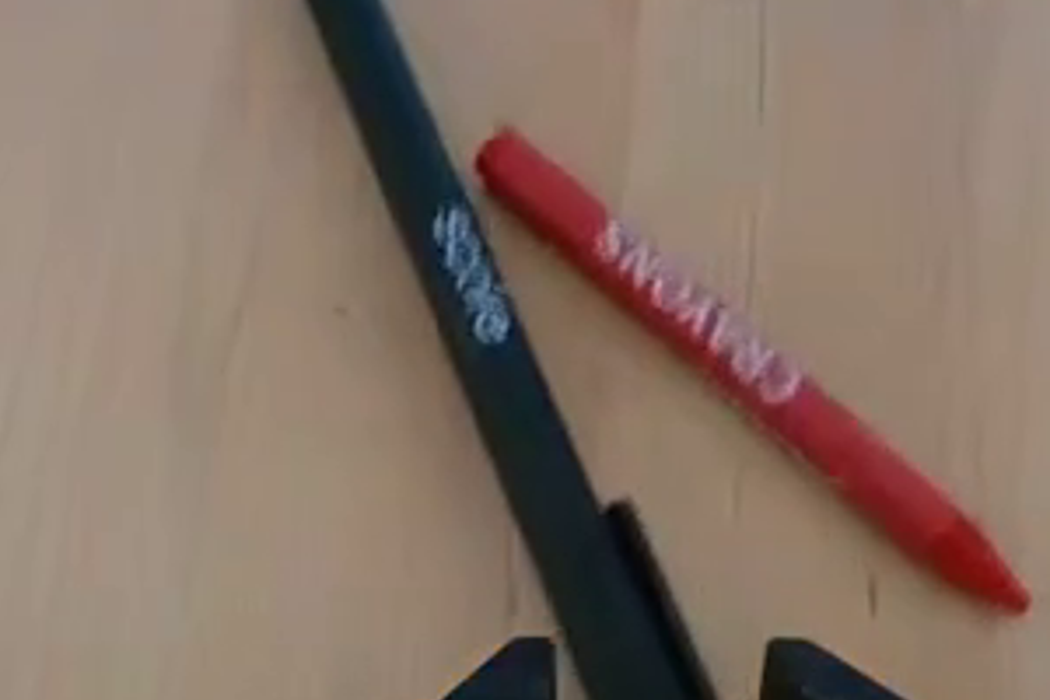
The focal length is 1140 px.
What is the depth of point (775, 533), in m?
0.137
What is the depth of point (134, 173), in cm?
15.3
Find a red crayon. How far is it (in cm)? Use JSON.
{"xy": [743, 369], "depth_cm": 14.1}
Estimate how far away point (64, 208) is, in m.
0.151
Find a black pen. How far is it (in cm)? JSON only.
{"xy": [477, 316], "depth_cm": 13.9}
